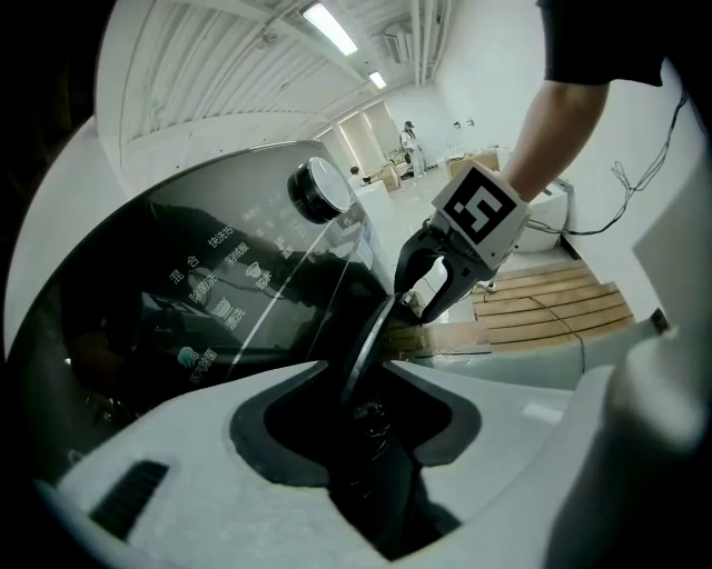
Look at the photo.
1. What's the length of the vector from the lit control panel located at (224, 290) to the spot at (457, 290)? Give it in mm. Number only.
224
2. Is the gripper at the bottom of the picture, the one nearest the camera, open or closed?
Hard to tell; it seems to be around a dark object.
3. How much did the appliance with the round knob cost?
Can't tell from the photo.
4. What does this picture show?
A fisheye view of a bright white room shows a dark, glossy appliance panel with a round knob and Chinese labels, next to a person's arm and a gripper with a black and white square marker.
